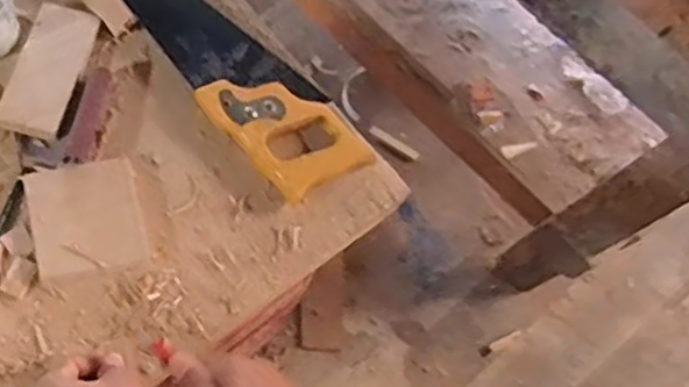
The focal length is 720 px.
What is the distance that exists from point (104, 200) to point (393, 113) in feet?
3.69

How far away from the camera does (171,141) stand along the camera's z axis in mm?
660

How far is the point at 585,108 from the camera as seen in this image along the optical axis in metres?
1.83

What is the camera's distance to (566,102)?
1844mm

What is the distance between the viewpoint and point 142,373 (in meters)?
0.56

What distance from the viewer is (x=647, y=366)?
5.127ft

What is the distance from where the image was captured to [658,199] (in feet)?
4.14

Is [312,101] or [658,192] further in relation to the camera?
[658,192]

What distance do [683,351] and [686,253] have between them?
0.21 meters

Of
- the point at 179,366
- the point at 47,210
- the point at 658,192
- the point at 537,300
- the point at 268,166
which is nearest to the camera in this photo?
the point at 179,366

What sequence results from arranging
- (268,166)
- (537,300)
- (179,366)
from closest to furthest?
1. (179,366)
2. (268,166)
3. (537,300)

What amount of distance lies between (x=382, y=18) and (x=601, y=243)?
2.574 ft

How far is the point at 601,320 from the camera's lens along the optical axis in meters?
1.59

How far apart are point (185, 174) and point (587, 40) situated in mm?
695

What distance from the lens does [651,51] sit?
108.3 centimetres

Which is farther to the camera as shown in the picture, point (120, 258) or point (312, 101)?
point (312, 101)

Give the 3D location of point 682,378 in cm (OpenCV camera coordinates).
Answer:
(60.8, 36.0, 156.8)

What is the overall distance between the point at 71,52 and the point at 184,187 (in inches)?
6.75

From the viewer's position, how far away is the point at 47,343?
0.55 meters

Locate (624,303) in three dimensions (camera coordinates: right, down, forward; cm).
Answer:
(52.0, 22.7, 161.4)

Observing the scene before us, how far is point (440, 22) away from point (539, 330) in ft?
2.46

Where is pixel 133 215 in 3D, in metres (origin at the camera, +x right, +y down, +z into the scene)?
(-0.186, 0.019, 0.611)
